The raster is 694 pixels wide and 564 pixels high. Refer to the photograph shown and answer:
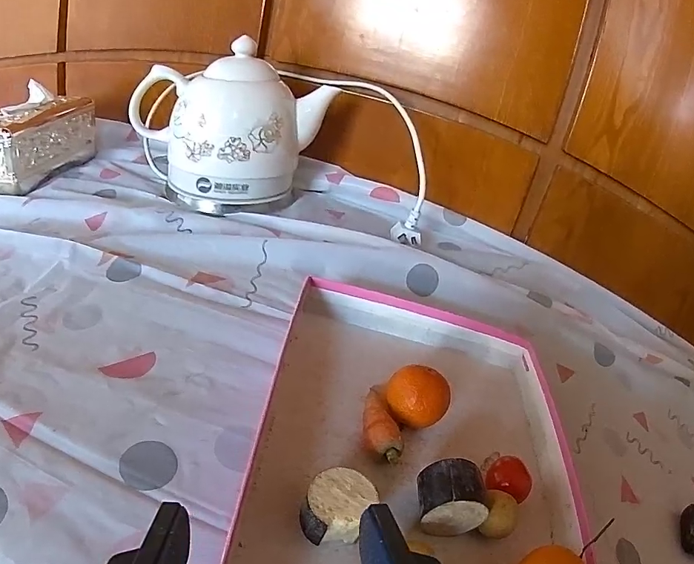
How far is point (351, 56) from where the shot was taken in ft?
1.766

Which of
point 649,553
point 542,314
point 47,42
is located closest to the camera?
point 649,553

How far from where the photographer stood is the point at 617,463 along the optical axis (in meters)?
0.311

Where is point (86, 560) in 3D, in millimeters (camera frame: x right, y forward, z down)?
(-114, 149, 119)

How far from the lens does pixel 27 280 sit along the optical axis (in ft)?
1.040

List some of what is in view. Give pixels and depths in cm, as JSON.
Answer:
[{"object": "tomato", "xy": [510, 476], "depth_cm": 23.0}, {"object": "carrot", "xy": [382, 427], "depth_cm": 23.8}]

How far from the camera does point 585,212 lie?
537 mm

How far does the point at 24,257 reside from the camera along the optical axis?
34.5 cm

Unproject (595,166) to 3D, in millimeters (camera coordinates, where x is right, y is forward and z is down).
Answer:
(314, 507, -162)

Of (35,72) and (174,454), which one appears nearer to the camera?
(174,454)

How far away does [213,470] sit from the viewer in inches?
8.32

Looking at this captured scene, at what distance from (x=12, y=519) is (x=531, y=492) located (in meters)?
0.299

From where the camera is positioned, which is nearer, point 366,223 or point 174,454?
point 174,454

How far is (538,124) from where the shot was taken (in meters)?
0.510

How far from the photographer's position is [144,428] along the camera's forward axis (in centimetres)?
22.2

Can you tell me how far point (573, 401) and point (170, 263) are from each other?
373 mm

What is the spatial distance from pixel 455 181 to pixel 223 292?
35.8 centimetres

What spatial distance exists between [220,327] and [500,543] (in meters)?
0.233
